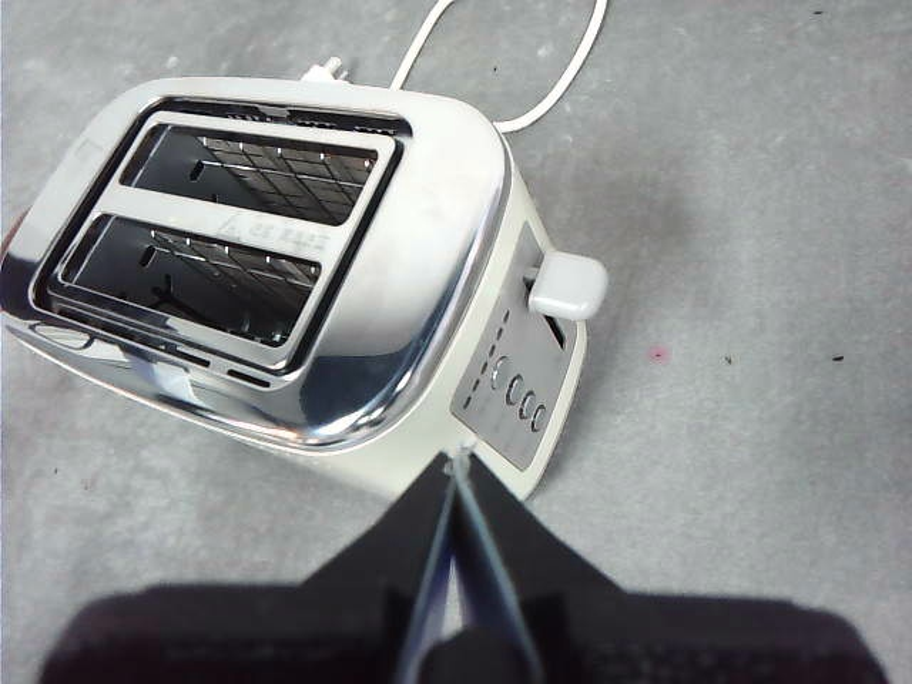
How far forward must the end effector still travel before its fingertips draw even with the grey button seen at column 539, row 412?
16.6 cm
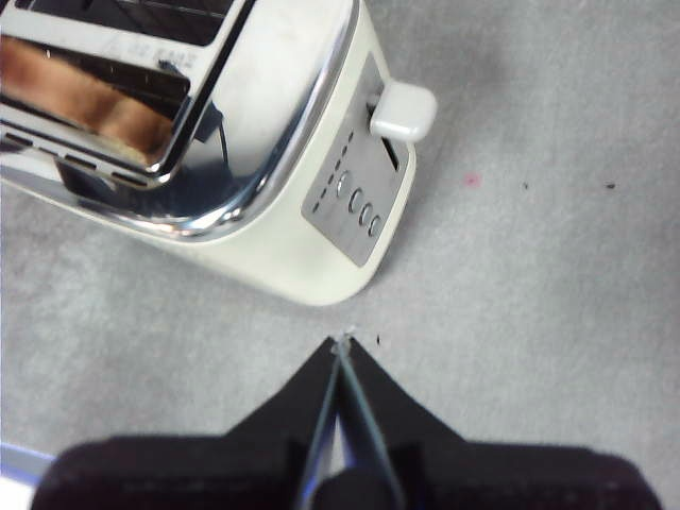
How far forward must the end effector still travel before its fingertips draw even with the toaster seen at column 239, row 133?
8.6 cm
